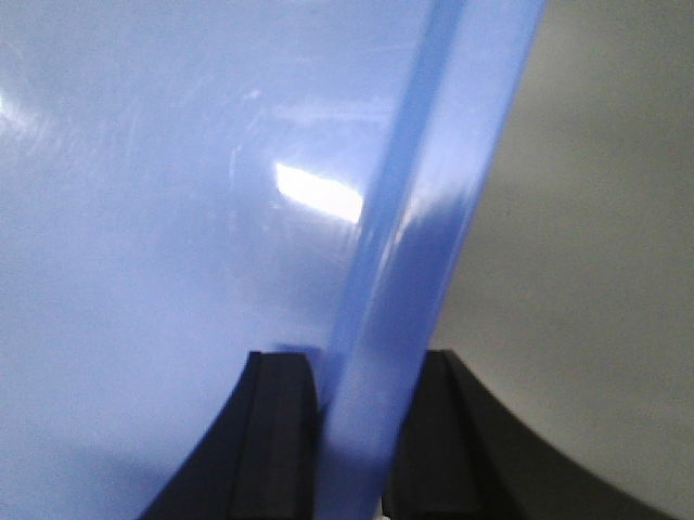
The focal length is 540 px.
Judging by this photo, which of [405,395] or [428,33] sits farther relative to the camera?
[428,33]

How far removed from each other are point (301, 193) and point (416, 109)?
1.44 inches

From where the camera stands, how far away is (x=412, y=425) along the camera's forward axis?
3.39 inches

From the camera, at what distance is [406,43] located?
0.452 feet

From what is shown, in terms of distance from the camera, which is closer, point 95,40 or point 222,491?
point 222,491

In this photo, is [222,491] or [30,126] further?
[30,126]

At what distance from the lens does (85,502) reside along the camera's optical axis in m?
0.150

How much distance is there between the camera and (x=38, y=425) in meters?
0.149

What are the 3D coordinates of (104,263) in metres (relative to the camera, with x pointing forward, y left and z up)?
(0.145, 0.065, -0.006)

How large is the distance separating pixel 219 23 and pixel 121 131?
38mm

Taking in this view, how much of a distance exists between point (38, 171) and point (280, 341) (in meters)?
0.078

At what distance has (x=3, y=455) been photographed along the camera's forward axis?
5.78 inches

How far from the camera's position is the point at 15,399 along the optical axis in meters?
0.149

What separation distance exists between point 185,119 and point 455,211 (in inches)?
3.26

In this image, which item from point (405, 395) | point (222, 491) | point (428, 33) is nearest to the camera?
point (222, 491)

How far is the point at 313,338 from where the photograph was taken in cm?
14.2

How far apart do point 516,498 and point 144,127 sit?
12.4cm

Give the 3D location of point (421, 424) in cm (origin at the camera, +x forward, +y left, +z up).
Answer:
(8.6, -1.2, -2.9)

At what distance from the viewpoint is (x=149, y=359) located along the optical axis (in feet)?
0.479

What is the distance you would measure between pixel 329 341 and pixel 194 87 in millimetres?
76

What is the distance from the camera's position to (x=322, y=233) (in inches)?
5.54

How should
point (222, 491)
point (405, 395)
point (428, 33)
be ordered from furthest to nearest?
point (428, 33), point (405, 395), point (222, 491)

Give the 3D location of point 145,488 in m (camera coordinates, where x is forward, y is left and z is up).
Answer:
(0.150, 0.056, -0.069)
